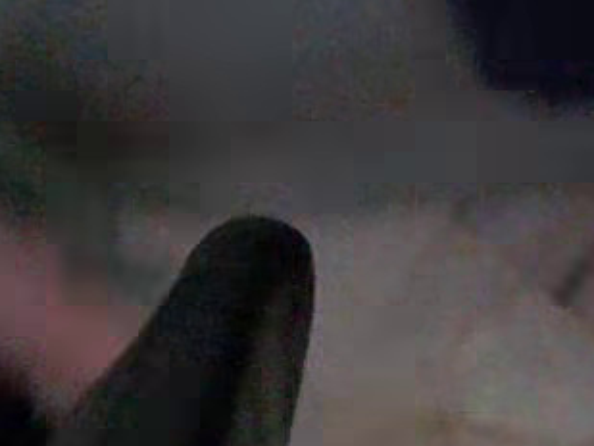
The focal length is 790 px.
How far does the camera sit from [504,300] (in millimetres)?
748

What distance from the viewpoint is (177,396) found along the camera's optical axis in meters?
0.063

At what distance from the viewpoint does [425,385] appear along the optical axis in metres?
0.750

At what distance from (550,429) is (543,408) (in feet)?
0.067

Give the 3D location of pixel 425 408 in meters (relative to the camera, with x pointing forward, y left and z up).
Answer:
(0.740, -0.125, -0.181)

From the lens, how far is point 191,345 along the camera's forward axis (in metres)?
0.069

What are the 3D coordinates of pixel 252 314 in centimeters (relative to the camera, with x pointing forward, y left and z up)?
(7.4, 0.4, -0.9)

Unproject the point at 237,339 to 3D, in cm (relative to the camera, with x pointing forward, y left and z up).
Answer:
(7.0, 0.5, -1.0)

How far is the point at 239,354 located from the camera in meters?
0.068

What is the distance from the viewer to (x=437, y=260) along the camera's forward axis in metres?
0.800

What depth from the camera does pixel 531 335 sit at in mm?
721

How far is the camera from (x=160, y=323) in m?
0.074

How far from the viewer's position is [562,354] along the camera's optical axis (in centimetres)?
70.0
